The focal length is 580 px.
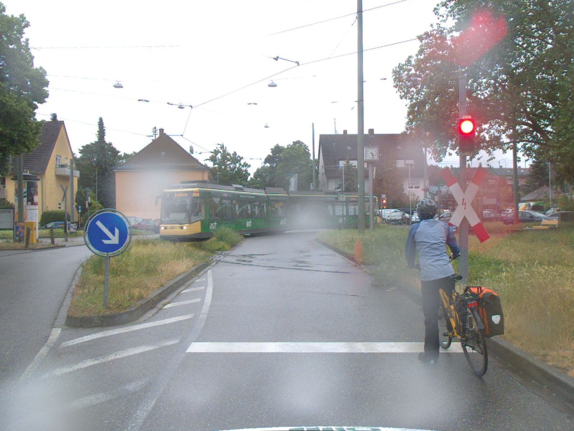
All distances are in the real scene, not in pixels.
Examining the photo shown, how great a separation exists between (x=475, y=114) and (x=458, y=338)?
2919 centimetres

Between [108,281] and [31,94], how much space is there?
23.2 m

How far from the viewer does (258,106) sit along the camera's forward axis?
79.2ft

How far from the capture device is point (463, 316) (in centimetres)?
539

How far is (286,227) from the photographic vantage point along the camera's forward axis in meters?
46.0

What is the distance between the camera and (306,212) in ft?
157

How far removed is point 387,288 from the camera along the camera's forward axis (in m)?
11.7

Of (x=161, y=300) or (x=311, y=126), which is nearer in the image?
(x=161, y=300)

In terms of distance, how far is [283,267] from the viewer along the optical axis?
1623cm

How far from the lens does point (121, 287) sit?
10661 mm

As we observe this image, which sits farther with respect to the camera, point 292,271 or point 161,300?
point 292,271

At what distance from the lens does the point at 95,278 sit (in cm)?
1129

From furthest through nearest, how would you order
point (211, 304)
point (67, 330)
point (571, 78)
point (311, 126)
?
point (311, 126), point (571, 78), point (211, 304), point (67, 330)

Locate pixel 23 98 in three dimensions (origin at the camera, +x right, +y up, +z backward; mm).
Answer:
(-13932, 5908, -31004)

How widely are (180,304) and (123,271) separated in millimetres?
3918

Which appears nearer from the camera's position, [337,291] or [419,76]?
[419,76]

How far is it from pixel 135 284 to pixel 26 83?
2435 cm

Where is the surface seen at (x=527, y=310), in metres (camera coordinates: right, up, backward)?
(3.02, -1.13, -7.20)

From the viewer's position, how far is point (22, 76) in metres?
29.5

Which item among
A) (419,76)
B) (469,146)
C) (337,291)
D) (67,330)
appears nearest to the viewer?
(67,330)

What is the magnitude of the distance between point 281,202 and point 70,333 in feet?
123

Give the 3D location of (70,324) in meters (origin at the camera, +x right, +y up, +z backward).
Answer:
(-3.08, -1.49, -8.38)

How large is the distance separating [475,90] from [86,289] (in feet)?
88.7
